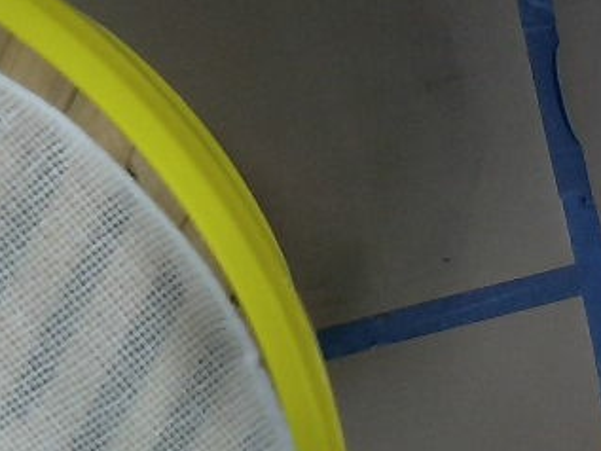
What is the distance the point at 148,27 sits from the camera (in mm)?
249

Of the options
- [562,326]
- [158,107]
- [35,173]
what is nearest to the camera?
[158,107]

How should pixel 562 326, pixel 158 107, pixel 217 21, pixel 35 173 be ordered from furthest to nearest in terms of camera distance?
pixel 562 326 → pixel 217 21 → pixel 35 173 → pixel 158 107

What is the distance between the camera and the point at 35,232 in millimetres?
157

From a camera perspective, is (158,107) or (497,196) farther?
(497,196)

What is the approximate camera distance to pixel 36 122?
0.492ft

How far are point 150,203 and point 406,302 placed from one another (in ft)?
0.433

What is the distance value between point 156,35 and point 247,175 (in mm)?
48

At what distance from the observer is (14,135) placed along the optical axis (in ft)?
0.497

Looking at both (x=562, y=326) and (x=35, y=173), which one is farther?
(x=562, y=326)

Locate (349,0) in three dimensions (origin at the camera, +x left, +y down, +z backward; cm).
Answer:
(-1.4, -6.5, -25.4)

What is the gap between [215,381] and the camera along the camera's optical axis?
16.0 cm

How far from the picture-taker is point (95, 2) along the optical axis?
24.7cm

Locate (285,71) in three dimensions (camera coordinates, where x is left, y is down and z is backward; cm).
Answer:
(0.4, -4.5, -25.5)

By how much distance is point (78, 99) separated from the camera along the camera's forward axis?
0.479 feet

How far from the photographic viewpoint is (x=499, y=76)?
261 mm

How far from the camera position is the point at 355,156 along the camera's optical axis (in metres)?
0.260

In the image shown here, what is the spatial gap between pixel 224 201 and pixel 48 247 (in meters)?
0.048

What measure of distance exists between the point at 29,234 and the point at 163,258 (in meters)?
0.025

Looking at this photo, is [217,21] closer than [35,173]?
No

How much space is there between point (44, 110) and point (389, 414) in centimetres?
16.2

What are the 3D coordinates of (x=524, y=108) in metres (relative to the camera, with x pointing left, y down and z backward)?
(-0.067, -0.035, -0.263)

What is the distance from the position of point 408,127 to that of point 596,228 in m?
0.066
